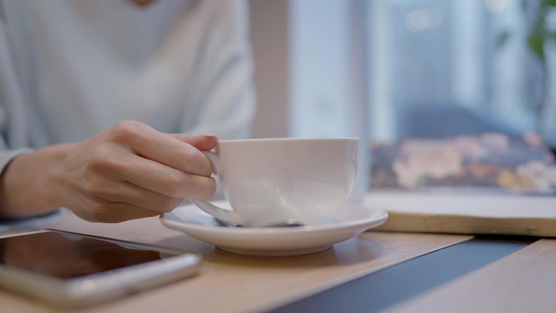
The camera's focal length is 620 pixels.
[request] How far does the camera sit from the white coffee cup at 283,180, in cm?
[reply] 43.3 centimeters
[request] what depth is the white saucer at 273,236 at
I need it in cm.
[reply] 37.5 centimeters
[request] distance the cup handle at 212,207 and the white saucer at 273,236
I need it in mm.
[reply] 103 millimeters
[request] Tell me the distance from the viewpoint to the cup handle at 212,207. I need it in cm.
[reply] 46.6 centimeters
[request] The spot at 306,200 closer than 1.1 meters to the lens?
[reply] yes
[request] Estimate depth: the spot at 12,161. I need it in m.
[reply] 0.613 meters
